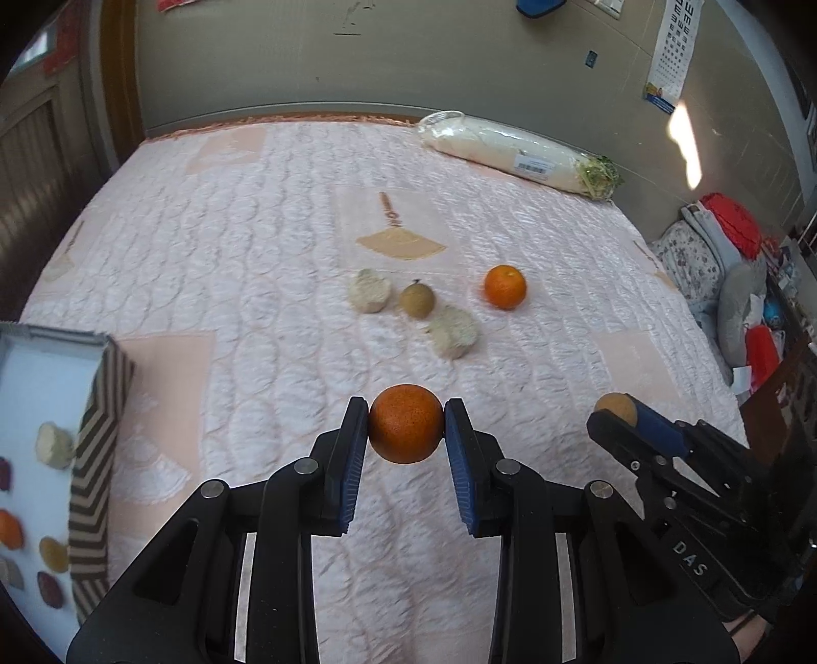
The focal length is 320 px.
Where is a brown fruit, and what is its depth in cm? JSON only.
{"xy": [407, 418], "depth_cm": 11.2}
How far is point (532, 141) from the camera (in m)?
0.350
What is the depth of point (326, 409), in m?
0.170
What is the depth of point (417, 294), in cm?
20.6
